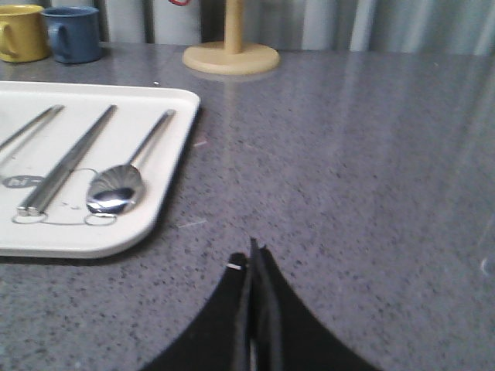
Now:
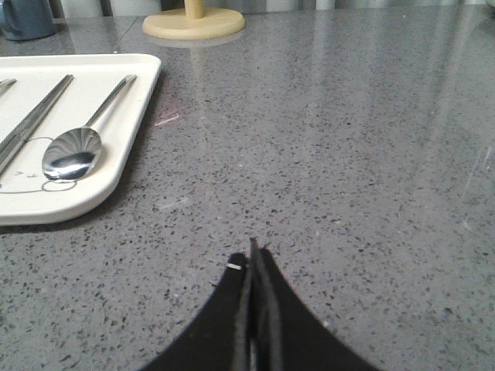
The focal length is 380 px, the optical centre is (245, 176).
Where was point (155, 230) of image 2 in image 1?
[186, 273]
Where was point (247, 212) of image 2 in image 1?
hidden
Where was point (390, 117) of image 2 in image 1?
[416, 174]
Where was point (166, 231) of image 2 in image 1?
[197, 274]
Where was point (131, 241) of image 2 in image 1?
[163, 282]
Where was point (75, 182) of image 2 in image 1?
[115, 217]
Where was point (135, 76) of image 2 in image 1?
[174, 112]
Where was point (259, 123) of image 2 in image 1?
[288, 169]
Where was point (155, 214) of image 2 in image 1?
[186, 256]
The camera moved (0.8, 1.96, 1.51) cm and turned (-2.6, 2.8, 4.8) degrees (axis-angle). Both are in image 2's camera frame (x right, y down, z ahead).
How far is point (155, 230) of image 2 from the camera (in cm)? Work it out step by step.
Match in image 1: (186, 273)
Lens distortion: small
With the camera's turn undone = (186, 273) rotated by (2.6, -2.8, -4.8) degrees = (175, 261)
Disparity in y = 261 - 230 = 31 px
Pixels from centre = 261 - 176 = 85 px
Depth = (focal length * move down - pixels from centre * move ahead) / disparity = (380 * 1.96 - 85 * 1.51) / 31 = (744.8 - 128.35) / 31 = 616.45 / 31 = 19.9 cm
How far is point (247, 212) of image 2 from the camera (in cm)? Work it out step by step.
Match in image 1: hidden, so can't triangulate
Depth: about 21.5 cm
